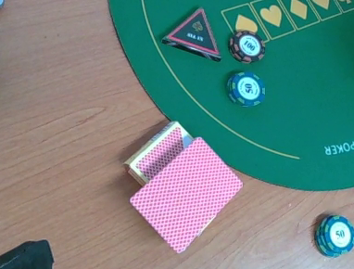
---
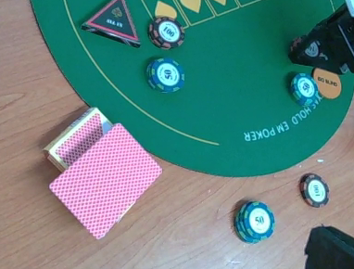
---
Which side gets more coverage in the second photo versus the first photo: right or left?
right
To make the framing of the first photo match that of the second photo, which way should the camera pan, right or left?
right
